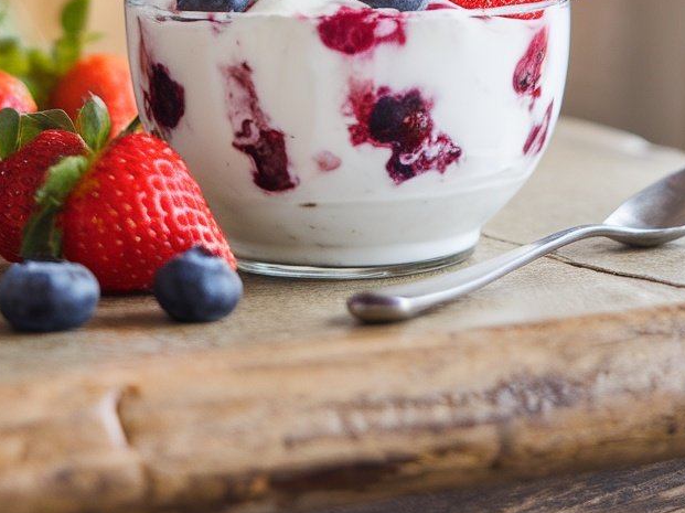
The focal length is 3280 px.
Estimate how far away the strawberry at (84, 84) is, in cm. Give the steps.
Endpoints: (50, 99), (135, 99)
Physical span ~ 2.2 cm
Span in the image = 135 - 50 = 85 px
Distance = focal length * physical span / span in the image = 3280 * 2.2 / 85 = 84.9 cm
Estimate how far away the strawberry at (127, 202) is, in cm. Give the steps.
Endpoints: (20, 257), (234, 258)
Physical span ~ 4.7 cm
Span in the image = sqrt((234 - 20)**2 + (258 - 257)**2) = 214 px
Distance = focal length * physical span / span in the image = 3280 * 4.7 / 214 = 72.0 cm
